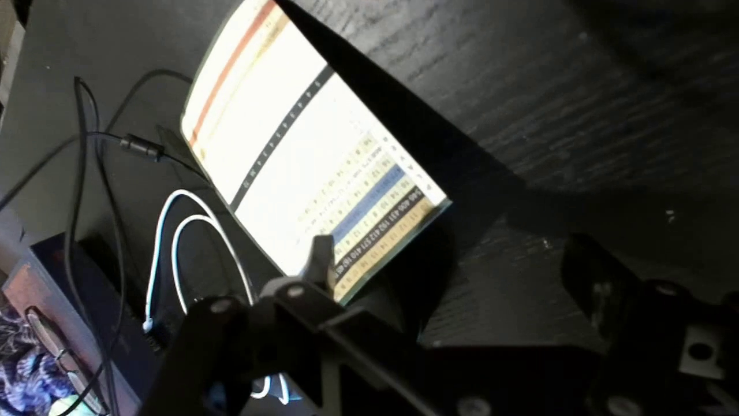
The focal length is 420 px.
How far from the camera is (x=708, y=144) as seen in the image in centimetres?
15.2

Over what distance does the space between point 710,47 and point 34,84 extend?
469 millimetres

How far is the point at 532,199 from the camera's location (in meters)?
0.19

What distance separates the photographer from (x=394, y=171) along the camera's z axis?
18.2cm

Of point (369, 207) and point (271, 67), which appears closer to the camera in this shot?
point (369, 207)

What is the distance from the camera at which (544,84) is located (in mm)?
170

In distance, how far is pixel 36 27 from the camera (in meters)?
0.33

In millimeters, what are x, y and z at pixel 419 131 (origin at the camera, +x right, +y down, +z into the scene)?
(23, -38, 206)

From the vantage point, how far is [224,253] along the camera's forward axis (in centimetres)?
33.0

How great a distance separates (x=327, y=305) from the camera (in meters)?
0.11

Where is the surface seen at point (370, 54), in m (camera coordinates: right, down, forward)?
(-0.001, -0.074, 0.202)

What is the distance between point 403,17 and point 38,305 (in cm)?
47.4

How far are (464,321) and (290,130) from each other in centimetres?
14.2

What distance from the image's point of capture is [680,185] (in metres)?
0.16

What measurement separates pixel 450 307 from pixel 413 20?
0.15 meters

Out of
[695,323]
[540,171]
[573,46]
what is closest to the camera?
[695,323]
